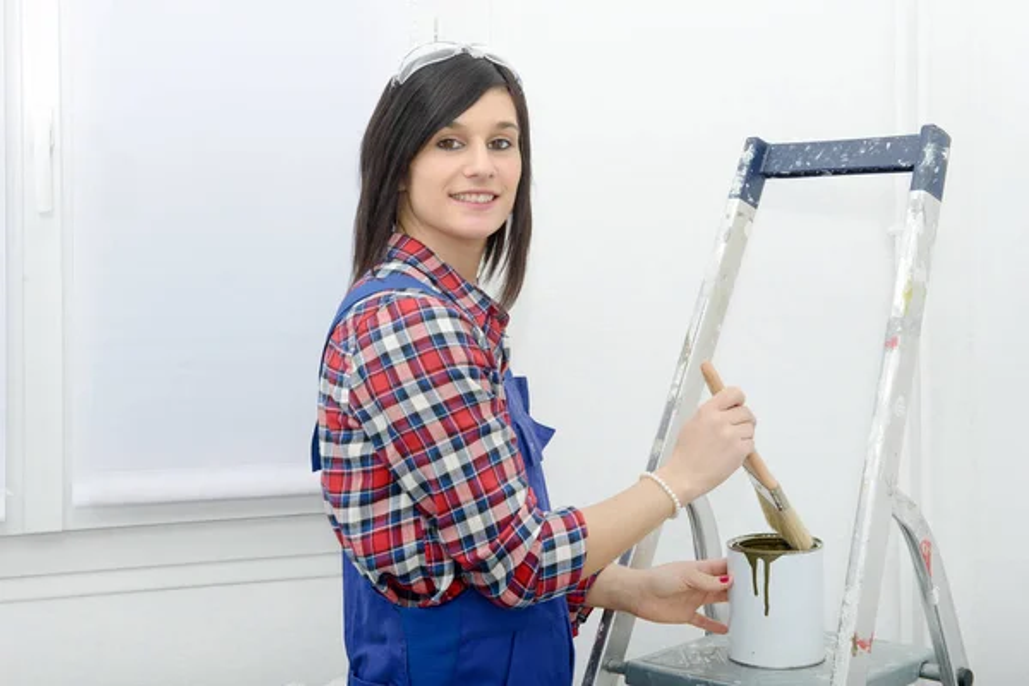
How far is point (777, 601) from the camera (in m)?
1.470
